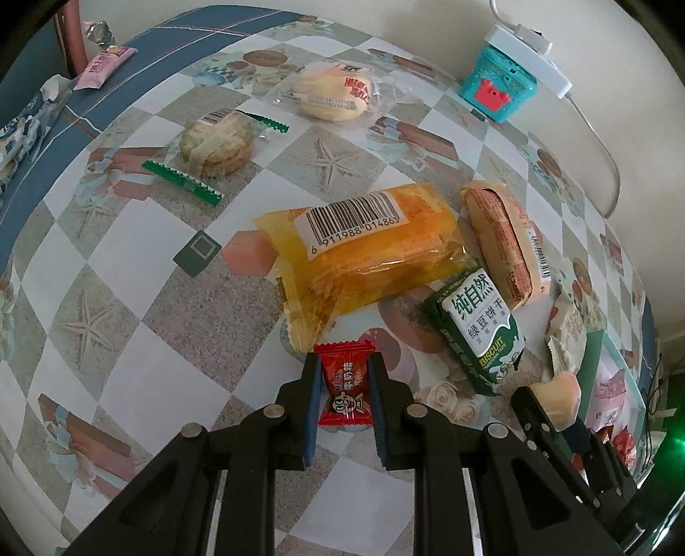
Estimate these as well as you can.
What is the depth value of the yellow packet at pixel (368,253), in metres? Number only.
0.119
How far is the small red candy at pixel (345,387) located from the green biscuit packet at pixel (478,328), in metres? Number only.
0.082
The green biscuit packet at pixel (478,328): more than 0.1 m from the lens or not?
Yes.
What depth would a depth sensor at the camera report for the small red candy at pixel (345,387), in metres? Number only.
0.111
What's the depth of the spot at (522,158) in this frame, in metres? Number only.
0.255
